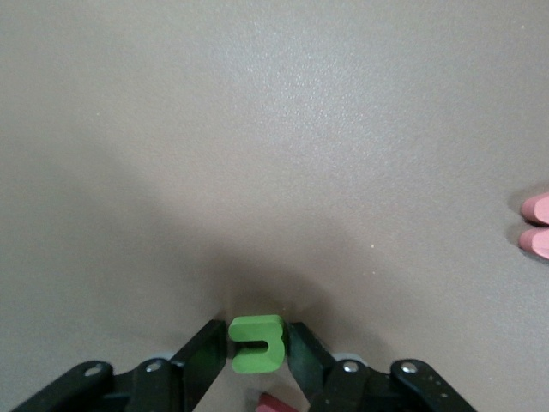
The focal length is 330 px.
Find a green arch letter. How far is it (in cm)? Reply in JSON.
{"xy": [266, 328], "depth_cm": 14.3}
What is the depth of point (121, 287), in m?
0.155
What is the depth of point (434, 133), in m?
0.143
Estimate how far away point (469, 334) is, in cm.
14.8
